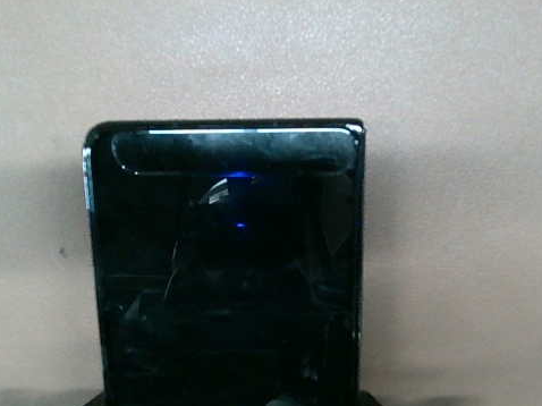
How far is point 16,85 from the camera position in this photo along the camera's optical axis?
0.115 metres

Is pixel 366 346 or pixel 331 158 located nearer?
pixel 331 158

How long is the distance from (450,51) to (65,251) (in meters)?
0.117

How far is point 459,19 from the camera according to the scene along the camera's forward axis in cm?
11.4

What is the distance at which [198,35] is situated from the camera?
0.114 m

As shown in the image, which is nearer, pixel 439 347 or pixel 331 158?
pixel 331 158

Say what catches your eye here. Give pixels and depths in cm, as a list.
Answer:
- slab (228, 279): 11.0 cm

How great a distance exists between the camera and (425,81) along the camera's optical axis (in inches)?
4.56

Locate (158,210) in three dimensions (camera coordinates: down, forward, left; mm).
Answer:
(2, 106, 27)

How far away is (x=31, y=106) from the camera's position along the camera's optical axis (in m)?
0.116

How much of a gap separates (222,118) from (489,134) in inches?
2.79

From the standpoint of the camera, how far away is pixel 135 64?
115mm

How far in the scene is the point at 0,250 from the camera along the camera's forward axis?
0.122 metres

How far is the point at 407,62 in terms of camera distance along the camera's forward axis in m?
0.115

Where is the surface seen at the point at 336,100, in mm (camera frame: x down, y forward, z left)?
(-27, 117, -17)

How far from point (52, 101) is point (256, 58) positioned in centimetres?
5.5

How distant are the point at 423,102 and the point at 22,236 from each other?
0.115m
